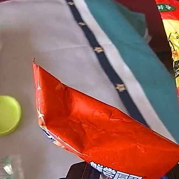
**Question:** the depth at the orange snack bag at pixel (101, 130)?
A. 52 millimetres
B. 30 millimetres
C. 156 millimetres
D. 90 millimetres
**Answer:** D. 90 millimetres

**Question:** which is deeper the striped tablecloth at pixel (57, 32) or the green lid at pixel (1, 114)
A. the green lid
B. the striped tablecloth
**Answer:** B. the striped tablecloth

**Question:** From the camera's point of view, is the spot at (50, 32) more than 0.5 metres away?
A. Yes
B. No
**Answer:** B. No

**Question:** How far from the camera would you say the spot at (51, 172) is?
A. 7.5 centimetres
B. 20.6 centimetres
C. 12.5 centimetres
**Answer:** B. 20.6 centimetres

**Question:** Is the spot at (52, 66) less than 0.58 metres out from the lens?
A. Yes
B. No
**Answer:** A. Yes

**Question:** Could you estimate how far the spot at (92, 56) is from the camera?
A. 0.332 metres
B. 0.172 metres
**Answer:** A. 0.332 metres

